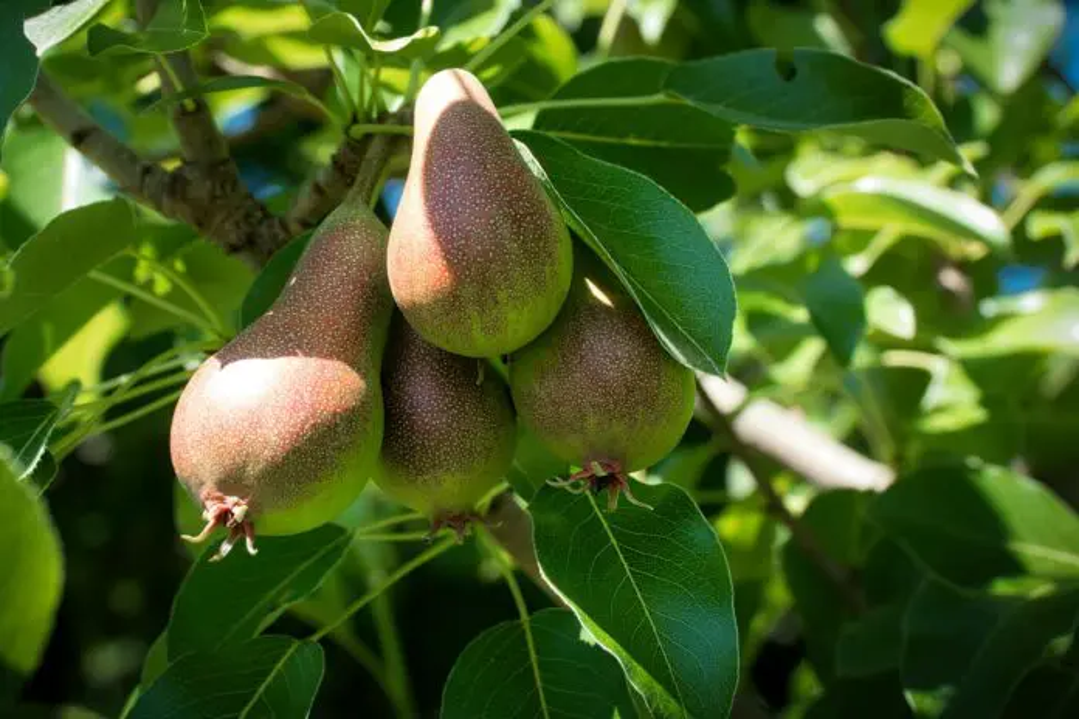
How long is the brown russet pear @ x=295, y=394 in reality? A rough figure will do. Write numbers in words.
Eight centimetres.

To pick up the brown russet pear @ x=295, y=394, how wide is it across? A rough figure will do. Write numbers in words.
Four centimetres.

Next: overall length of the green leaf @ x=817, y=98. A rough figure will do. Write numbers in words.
Eight centimetres.

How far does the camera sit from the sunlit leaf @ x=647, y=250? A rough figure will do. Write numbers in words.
Forty-five centimetres.

